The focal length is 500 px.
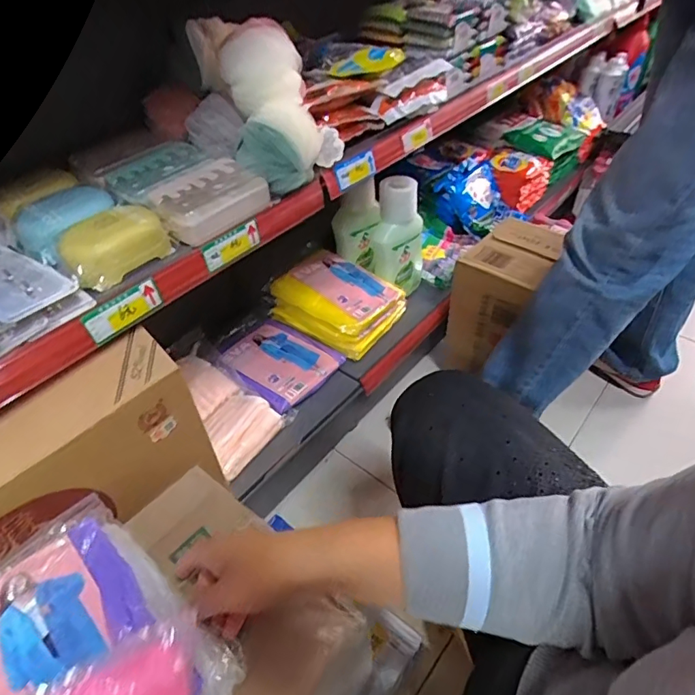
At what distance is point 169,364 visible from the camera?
0.576 m

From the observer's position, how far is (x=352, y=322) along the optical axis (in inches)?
37.01

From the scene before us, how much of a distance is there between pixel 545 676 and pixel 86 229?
612mm

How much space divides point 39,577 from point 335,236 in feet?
2.689

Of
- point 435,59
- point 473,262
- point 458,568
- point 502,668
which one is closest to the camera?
point 458,568

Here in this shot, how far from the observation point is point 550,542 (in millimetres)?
344

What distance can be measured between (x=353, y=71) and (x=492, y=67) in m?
0.373

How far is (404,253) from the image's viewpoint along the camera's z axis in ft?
3.392

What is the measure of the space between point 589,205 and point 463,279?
0.289 m

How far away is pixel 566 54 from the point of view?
141.5cm

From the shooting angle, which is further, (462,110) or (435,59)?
(462,110)

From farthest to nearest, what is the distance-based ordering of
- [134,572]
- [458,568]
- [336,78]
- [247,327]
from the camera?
1. [247,327]
2. [336,78]
3. [134,572]
4. [458,568]

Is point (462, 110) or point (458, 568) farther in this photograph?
point (462, 110)

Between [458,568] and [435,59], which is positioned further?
[435,59]

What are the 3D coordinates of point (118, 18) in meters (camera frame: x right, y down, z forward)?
(-0.339, -0.488, 0.737)

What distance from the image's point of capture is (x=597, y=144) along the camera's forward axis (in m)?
1.539

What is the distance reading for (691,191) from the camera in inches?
25.09

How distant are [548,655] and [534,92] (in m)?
1.491

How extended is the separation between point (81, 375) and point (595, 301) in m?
0.690

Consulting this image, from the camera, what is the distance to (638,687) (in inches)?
9.04

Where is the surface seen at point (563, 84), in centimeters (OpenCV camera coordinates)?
(65.0, -78.9, 149.4)

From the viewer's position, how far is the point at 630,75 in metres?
1.720

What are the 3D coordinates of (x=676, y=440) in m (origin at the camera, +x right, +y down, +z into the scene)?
(0.715, 0.202, 1.080)
